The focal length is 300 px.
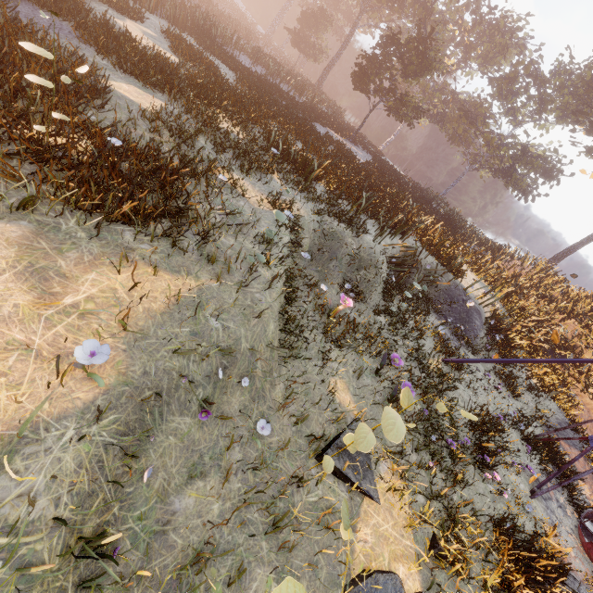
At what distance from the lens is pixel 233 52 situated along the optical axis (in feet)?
69.4

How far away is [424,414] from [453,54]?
48521 mm

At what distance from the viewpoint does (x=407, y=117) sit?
80.5 feet

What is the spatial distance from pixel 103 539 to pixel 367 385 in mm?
4697

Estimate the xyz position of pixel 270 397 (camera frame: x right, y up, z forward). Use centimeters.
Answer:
(-43, -164, 480)

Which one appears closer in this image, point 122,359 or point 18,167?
point 122,359

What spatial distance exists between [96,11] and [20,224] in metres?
11.9

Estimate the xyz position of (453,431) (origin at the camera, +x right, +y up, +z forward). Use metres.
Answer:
(3.81, -3.27, 7.20)

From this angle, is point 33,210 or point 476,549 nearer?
point 33,210

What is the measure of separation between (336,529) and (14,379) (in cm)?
398

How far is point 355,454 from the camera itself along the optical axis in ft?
16.3

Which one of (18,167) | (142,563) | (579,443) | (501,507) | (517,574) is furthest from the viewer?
(579,443)

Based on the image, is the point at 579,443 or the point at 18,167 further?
the point at 579,443

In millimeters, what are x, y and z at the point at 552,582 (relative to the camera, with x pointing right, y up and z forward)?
(4897, -5464, 5668)

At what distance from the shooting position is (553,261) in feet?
117

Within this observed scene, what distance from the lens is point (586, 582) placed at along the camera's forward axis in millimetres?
6203

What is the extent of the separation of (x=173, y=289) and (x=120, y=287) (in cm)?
61

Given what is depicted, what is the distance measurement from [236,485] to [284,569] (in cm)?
104

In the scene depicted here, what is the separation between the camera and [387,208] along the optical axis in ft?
49.1

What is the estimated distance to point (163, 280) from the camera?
3.91 metres

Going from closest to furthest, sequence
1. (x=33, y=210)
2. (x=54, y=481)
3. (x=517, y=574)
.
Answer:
(x=54, y=481) → (x=33, y=210) → (x=517, y=574)

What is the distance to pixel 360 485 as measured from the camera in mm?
4617

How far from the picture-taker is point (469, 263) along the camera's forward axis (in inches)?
692
